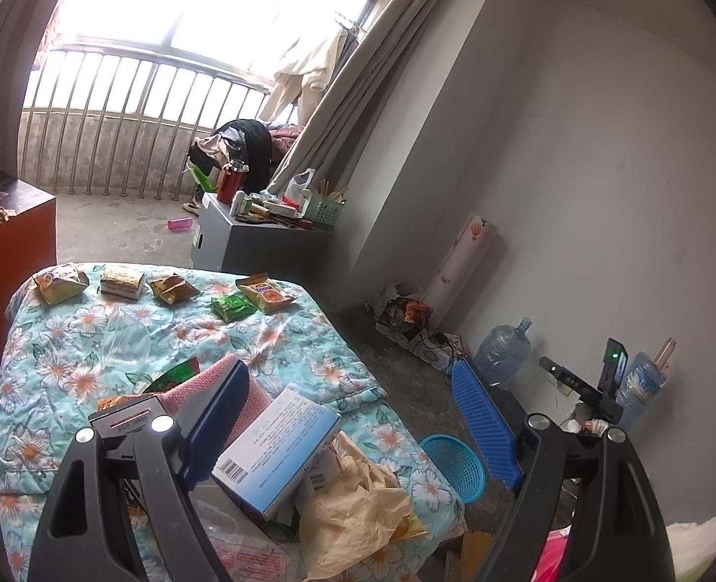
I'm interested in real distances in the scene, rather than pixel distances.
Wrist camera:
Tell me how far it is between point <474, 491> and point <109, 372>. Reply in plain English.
The distance separating point <474, 491> and point <109, 372> is roughly 3 feet.
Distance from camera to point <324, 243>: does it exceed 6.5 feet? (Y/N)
N.
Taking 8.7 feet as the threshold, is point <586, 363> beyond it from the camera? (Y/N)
N.
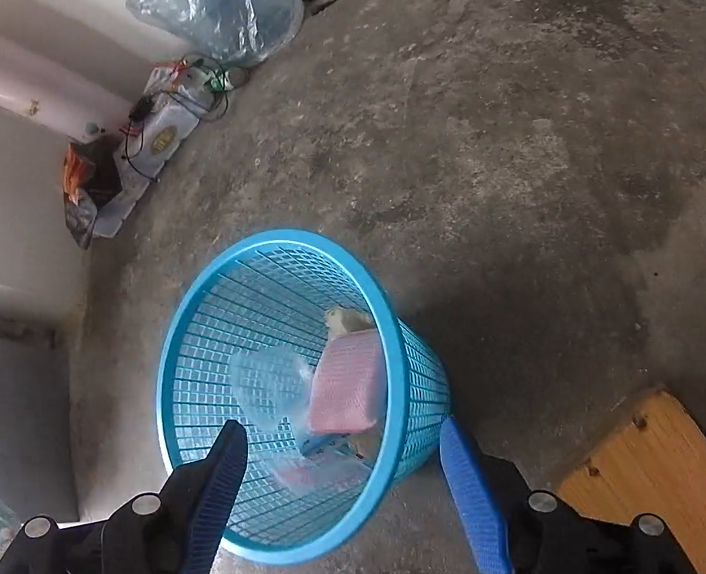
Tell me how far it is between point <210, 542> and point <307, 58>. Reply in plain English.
The distance separating point <210, 542> and point <307, 58> is roughly 3 feet.
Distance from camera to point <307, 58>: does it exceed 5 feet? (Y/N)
N.
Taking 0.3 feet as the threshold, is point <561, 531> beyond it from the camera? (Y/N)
N.
